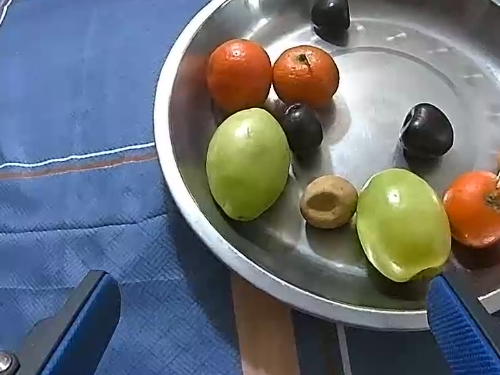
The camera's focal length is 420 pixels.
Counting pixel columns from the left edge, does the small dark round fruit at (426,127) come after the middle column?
yes
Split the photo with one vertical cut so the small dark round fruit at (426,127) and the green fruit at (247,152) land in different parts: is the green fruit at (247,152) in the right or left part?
left
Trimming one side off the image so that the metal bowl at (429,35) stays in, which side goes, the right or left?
left
